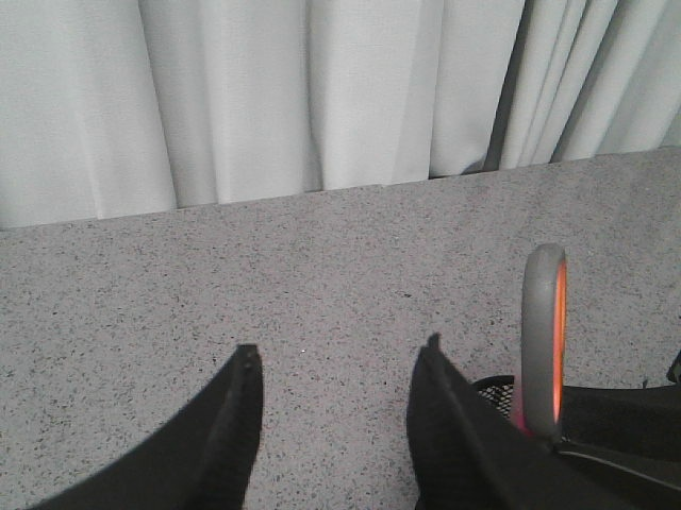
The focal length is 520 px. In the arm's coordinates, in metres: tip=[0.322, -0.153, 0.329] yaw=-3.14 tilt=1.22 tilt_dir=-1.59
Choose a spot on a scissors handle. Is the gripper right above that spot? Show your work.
Scissors handle: at (542, 340)
Spot straight below the gripper: below the picture
Offset right in the picture ≈ 0.053 m
Offset up in the picture ≈ 0.018 m
Picture right, in the arm's axes = (cos(yaw), sin(yaw)) = (cos(-3.14), sin(-3.14)) = (-1.000, -0.002)
Picture up, in the arm's axes = (-sin(yaw), cos(yaw)) = (0.002, -1.000)
Move = offset right × picture right + offset up × picture up = 0.053 × (-1.000, -0.002) + 0.018 × (0.002, -1.000) = (-0.053, -0.018) m
Goal = tip + move = (0.322, -0.153) + (-0.053, -0.018) = (0.269, -0.171) m
Length of the move = √((-0.053)² + (-0.018)²) = 0.056 m
Lined up (within 0.02 m)? 0.056 ≥ 0.02, so no
